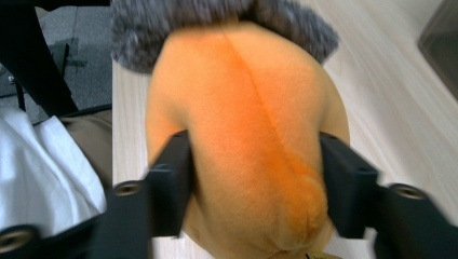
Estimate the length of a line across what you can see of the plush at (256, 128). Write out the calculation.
Real span ≈ 9.3 cm
Edge pixels: (146, 128), (347, 128)
Span in the image = 347 − 146 = 201 px
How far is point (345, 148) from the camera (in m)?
0.081
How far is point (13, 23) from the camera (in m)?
0.321
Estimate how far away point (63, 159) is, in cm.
27.9
